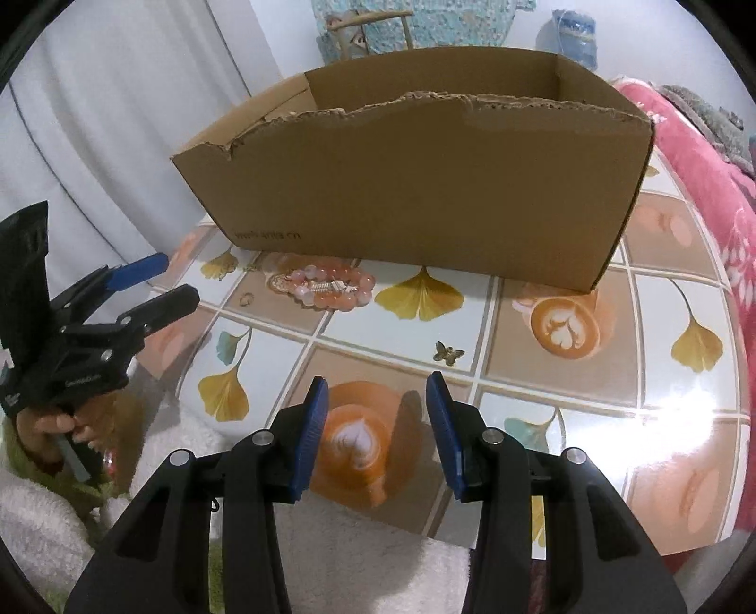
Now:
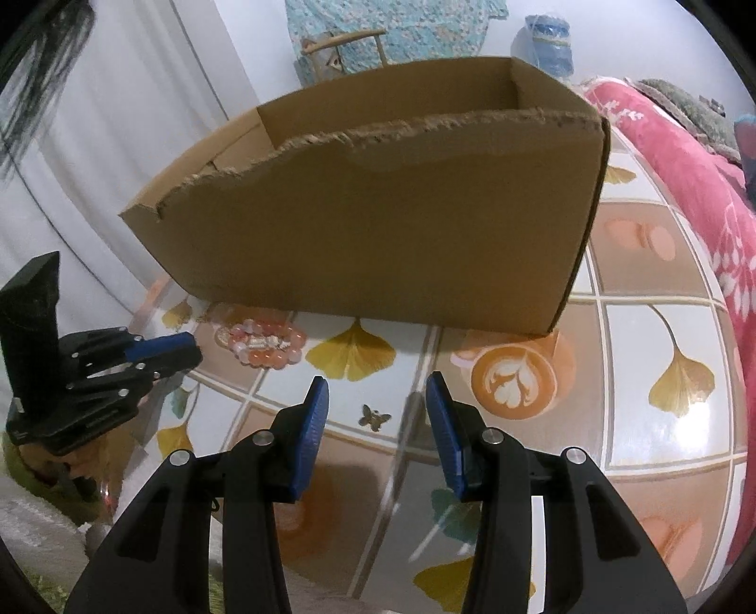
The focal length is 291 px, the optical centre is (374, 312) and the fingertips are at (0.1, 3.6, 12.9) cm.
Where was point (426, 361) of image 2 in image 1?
[491, 306]
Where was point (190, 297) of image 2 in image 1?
[234, 248]
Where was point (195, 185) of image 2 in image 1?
[288, 121]
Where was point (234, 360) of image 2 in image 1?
[293, 304]
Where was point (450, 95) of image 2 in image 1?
[497, 79]
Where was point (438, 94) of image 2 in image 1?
[486, 77]
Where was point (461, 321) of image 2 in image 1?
[519, 275]
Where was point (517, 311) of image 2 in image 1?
[566, 270]
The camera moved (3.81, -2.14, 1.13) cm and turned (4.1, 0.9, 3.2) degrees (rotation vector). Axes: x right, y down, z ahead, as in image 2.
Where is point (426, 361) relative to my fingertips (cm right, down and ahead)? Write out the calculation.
Same point in image 1: (491, 306)
Lens distortion: too large to triangulate
Depth by eye ≈ 14.8 cm
Right of the camera = (x - centre x) × depth / focal length = (426 - 374) × 14.8 / 291 = 2.6 cm
Down from the camera = (y - centre y) × depth / focal length = (361 - 312) × 14.8 / 291 = 2.5 cm
Offset = (right, down, depth) - fingertips = (2.6, 2.5, 14.8) - (0.1, 3.6, 12.9) = (2.5, -1.1, 1.9) cm
Between the fingers? no
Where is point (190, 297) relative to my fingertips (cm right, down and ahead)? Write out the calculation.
Same point in image 1: (234, 248)
Lens distortion: too large to triangulate
Depth by eye ≈ 24.7 cm
Right of the camera ≈ -18.2 cm
Down from the camera ≈ -1.5 cm
Offset = (right, down, depth) - fingertips = (-18.2, -1.5, 24.7) - (0.1, 3.6, 12.9) = (-18.3, -5.1, 11.8) cm
Between the fingers? no
